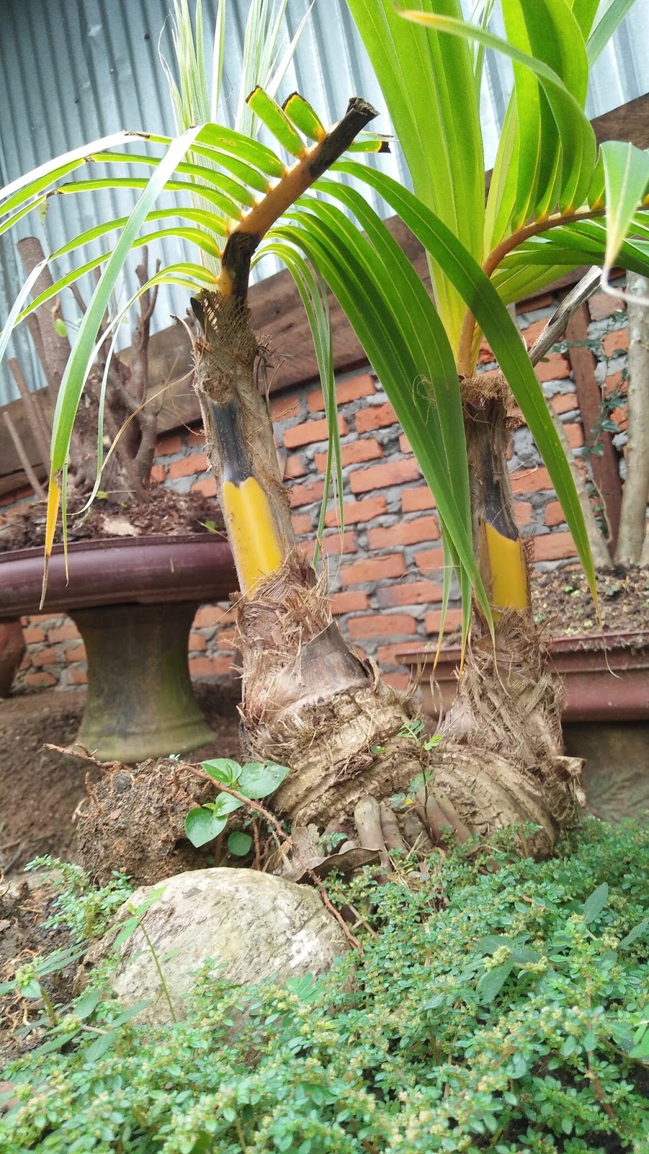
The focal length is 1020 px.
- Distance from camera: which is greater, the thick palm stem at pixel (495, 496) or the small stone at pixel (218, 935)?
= thick palm stem
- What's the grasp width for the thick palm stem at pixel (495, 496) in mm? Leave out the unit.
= 32
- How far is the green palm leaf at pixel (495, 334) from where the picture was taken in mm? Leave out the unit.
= 697
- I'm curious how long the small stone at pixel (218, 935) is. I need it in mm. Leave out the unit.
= 166
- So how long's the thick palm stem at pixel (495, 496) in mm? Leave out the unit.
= 193
